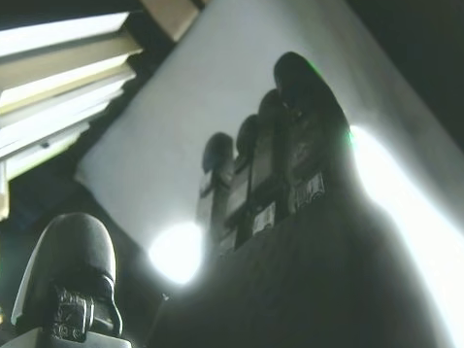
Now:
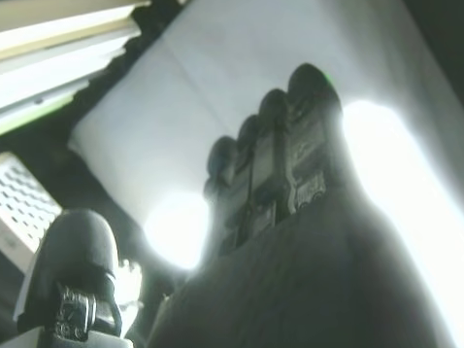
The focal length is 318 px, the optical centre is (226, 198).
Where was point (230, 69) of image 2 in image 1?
[217, 101]
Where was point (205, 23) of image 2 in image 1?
[192, 63]
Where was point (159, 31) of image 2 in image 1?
[152, 71]
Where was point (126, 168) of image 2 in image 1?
[129, 196]
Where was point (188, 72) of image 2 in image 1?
[181, 105]
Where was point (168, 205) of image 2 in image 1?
[170, 228]
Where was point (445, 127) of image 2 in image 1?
[419, 140]
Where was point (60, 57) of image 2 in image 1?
[66, 103]
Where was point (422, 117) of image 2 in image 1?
[395, 132]
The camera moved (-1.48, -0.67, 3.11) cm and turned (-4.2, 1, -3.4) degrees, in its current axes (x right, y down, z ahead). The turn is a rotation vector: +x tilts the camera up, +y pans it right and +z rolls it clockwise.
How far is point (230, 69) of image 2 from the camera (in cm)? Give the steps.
Match in image 1: (217, 101)
Lens distortion: small
With the camera's turn undone = (217, 101) rotated by (4.2, -1, 3.4) degrees = (218, 74)
Shift in x = 218 - 230 = -12 px
Pixels from centre = 218 - 226 = -8 px
Depth = (focal length * move right - pixels from centre * move ahead) / shift = (318 * (-1.48) - (-8) * 3.11) / (-12) = (-470.64 - (-24.88)) / (-12) = -445.76 / (-12) = 37.1 cm
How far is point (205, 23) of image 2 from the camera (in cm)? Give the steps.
Match in image 1: (192, 63)
Lens distortion: small
With the camera's turn undone = (192, 63) rotated by (4.2, -1, 3.4) degrees = (194, 32)
Shift in x = 194 - 205 = -11 px
Pixels from centre = 194 - 226 = -32 px
Depth = (focal length * move right - pixels from centre * move ahead) / shift = (318 * (-1.48) - (-32) * 3.11) / (-11) = (-470.64 - (-99.52)) / (-11) = -371.12 / (-11) = 33.7 cm
